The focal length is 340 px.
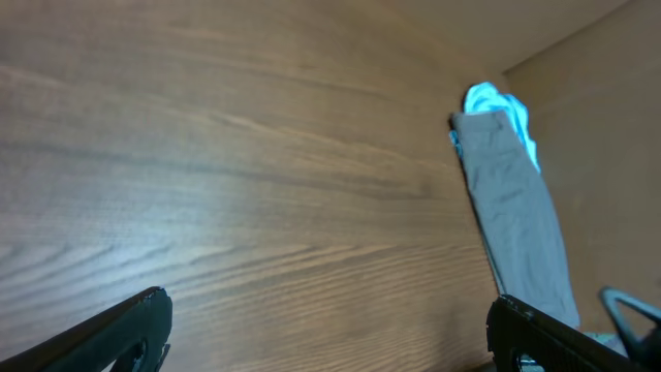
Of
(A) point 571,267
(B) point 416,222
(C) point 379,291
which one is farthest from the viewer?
(A) point 571,267

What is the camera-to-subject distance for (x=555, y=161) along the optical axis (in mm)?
891

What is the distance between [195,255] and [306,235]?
139 mm

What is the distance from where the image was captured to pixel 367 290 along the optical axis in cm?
46.8

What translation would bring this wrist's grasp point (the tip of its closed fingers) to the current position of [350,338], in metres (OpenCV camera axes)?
(0.025, 0.160, 0.333)

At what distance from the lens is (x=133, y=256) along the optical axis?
1.026 ft

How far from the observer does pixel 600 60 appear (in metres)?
0.830

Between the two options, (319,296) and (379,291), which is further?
(379,291)

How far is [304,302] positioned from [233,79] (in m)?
0.298

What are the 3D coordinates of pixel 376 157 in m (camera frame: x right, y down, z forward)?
(0.075, -0.049, 0.563)

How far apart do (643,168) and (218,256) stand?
92.2 centimetres

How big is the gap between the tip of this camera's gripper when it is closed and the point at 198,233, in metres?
0.295

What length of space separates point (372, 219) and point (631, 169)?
0.685 m

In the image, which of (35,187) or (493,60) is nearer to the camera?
(35,187)

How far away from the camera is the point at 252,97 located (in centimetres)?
44.7

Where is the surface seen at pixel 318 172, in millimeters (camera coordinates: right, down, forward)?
(-18, -21, 479)

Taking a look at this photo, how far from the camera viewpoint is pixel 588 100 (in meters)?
0.845

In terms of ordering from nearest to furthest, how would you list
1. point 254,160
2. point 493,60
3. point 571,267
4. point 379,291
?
point 254,160 < point 379,291 < point 571,267 < point 493,60

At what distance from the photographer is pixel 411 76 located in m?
0.707

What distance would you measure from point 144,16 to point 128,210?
0.767 feet

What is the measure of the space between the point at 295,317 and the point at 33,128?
31.9cm

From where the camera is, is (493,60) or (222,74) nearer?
(222,74)

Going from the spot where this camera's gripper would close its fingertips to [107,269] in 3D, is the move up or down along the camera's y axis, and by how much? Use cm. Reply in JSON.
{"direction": "down", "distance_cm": 4.0}

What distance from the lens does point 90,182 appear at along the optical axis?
1.013ft

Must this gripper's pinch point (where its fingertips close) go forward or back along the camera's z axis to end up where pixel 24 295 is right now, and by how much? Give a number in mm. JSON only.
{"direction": "forward", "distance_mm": 165}

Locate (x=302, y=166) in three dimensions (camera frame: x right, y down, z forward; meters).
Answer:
(-0.041, -0.028, 0.463)

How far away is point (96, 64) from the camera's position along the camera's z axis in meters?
0.342
